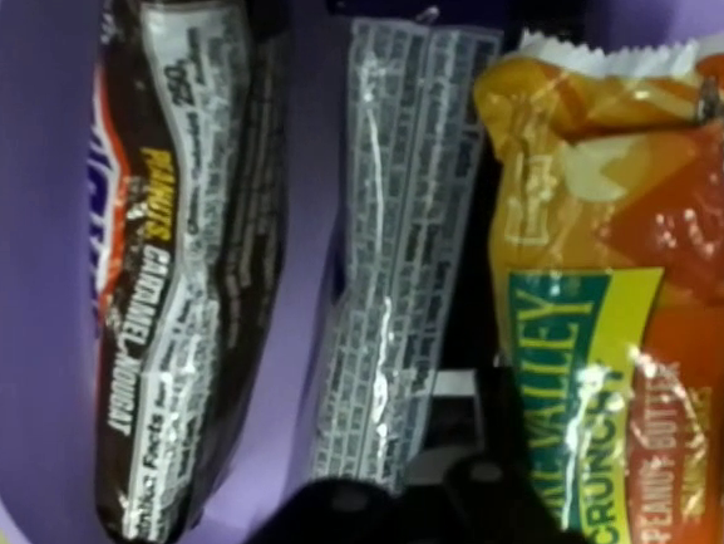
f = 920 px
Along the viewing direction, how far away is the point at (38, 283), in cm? 18.8 cm
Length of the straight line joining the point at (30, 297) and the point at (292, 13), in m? 0.075 m
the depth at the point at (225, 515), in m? 0.227 m
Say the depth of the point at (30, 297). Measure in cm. 18.7 cm
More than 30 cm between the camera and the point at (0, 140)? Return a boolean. false
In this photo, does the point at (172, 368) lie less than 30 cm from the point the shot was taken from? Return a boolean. true
